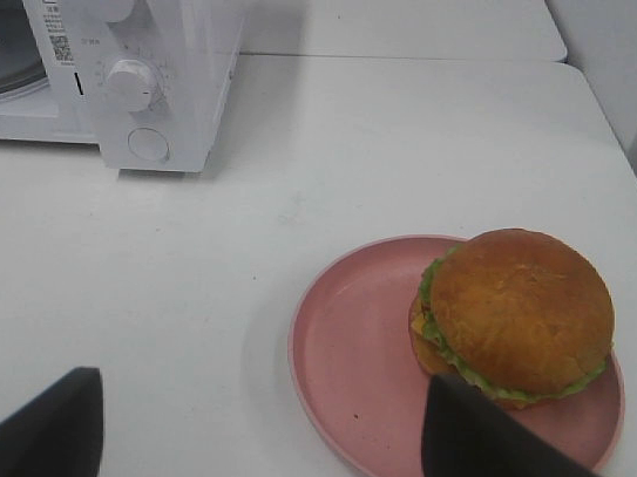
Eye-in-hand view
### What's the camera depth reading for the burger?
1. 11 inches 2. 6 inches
1

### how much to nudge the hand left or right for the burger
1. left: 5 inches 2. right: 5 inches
2

